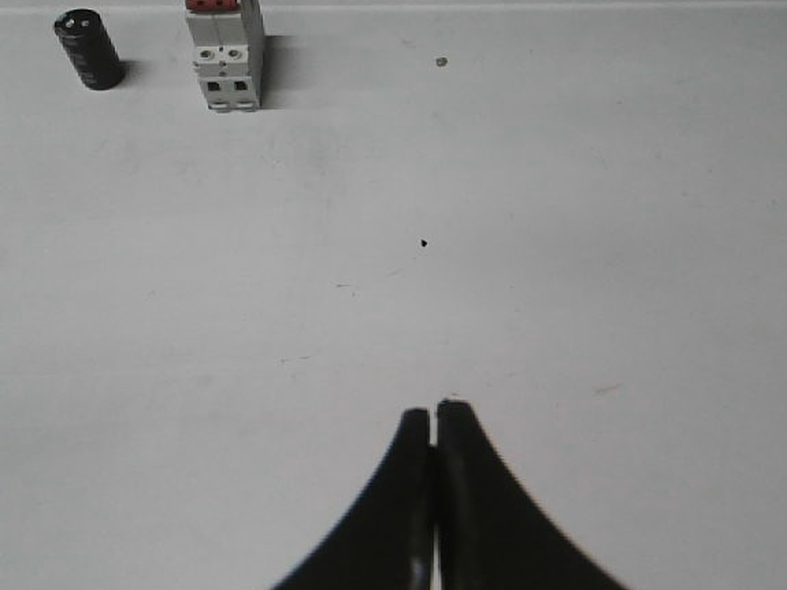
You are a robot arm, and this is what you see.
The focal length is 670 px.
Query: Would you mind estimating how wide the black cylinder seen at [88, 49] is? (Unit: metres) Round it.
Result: It measures about 0.03 metres.
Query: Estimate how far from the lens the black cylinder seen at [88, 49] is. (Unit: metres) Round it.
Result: I'd estimate 0.45 metres.
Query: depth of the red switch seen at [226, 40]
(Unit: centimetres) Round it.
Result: 44 centimetres from the camera.
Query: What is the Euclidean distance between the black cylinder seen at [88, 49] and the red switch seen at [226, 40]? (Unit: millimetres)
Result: Estimated: 95 millimetres.
